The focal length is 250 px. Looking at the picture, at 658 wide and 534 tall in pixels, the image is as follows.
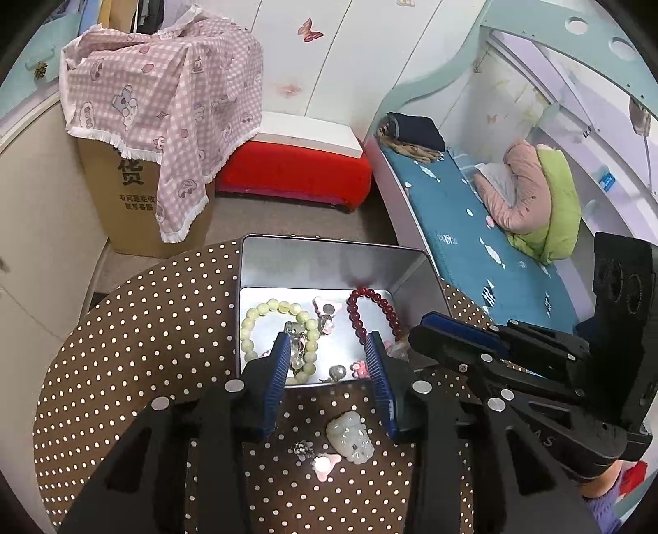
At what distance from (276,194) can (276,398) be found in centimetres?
126.1

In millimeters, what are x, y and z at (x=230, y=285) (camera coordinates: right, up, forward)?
(-85, -8, 204)

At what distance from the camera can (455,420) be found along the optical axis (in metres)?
0.061

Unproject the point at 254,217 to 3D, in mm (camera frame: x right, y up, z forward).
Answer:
(-376, 289, 1209)

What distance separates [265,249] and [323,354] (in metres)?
0.094

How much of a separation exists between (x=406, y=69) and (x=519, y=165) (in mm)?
800

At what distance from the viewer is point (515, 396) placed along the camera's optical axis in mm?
80

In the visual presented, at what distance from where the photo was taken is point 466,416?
0.065 metres

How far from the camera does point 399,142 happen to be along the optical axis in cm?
112.5

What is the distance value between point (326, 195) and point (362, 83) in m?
0.671

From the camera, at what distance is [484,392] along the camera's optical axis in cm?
9.2

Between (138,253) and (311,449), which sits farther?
(138,253)

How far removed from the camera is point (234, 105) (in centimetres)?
73.7

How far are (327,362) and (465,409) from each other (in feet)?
0.442

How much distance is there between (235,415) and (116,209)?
3.347 feet

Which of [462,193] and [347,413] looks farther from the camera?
[462,193]

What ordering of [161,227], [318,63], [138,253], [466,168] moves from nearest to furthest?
[161,227]
[138,253]
[318,63]
[466,168]

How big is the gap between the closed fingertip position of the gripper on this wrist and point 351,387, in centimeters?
7.9

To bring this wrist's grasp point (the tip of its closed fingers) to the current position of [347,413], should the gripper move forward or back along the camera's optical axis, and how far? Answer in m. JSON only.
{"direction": "forward", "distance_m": 0.039}

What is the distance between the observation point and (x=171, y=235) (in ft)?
1.976

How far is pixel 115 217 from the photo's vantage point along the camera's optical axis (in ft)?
2.295

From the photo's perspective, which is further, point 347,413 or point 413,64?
point 413,64

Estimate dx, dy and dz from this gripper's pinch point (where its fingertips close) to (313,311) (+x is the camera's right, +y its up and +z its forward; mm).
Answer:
(-14, 5, 80)

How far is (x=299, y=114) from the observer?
119.4 cm

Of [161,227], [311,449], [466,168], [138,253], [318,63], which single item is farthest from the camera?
[466,168]

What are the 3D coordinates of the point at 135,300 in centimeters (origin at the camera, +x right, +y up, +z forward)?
(-16.2, -2.1, 16.6)

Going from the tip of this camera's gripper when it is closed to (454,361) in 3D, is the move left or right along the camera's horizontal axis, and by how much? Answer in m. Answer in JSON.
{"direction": "right", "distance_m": 0.066}
